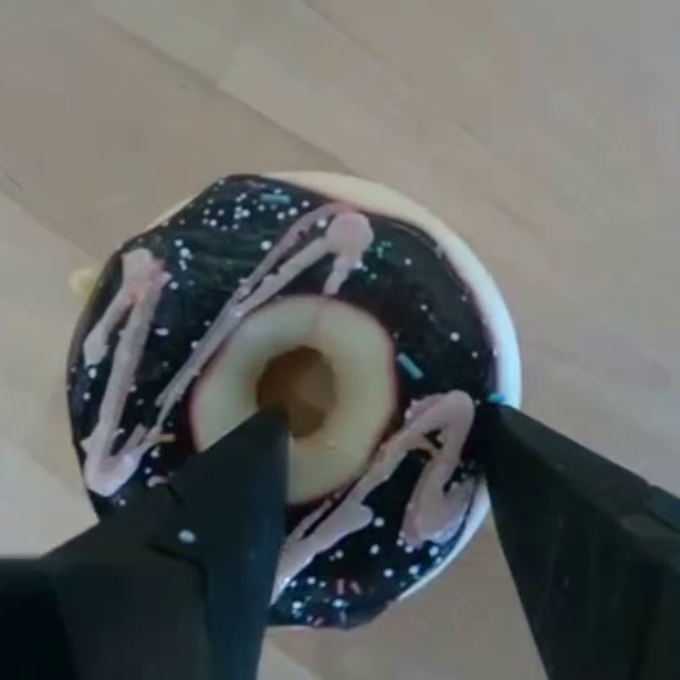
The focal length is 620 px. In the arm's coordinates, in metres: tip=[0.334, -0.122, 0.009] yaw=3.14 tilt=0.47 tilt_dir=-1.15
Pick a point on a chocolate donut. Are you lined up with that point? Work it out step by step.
Chocolate donut: pixel (282, 359)
Going straight down, the gripper lands at: (396, 445)
Offset right in the picture: about -0.019 m
Offset up in the picture: about 0.015 m
Picture right, in the arm's axes = (cos(yaw), sin(yaw)) = (cos(3.14), sin(3.14)) = (-1.000, 0.002)
Picture up, in the arm's axes = (-sin(yaw), cos(yaw)) = (-0.002, -1.000)
Move = offset right * picture right + offset up * picture up = -0.019 * (-1.000, 0.002) + 0.015 * (-0.002, -1.000) = (0.019, -0.015) m
Goal = tip + move = (0.334, -0.122) + (0.019, -0.015) = (0.353, -0.137) m
Length of the move = sqrt(0.019^2 + (-0.015)^2) = 0.024 m
Lined up (within 0.02 m)? 0.024 >= 0.02, so no
